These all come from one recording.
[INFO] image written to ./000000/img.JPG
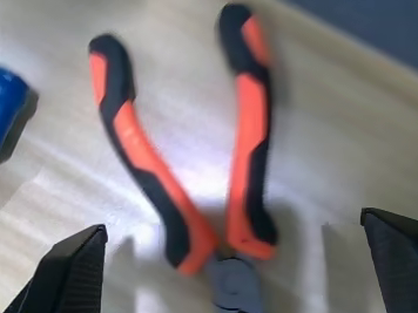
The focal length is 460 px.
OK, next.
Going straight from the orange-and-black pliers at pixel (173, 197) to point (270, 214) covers 4.1 centimeters.
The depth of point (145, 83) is 20.2 centimeters.
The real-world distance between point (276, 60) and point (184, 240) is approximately 8.9 centimeters.
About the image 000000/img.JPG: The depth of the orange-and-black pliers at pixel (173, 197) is 17.9 centimeters.
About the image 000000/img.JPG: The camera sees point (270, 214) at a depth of 18.8 centimeters.
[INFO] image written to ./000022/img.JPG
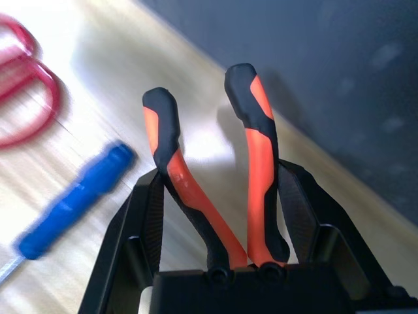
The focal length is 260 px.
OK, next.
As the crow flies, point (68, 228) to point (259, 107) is 15.9 centimeters.
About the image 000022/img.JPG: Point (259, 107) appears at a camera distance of 11.6 centimeters.
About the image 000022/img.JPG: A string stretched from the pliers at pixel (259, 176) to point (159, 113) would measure 5.3 centimeters.
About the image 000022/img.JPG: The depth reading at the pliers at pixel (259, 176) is 11.7 centimeters.
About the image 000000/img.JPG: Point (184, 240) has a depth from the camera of 17.6 centimeters.
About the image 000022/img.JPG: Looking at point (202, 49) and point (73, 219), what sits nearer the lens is point (73, 219).
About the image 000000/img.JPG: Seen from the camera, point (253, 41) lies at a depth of 18.5 centimeters.
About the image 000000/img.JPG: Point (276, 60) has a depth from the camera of 20.6 centimeters.
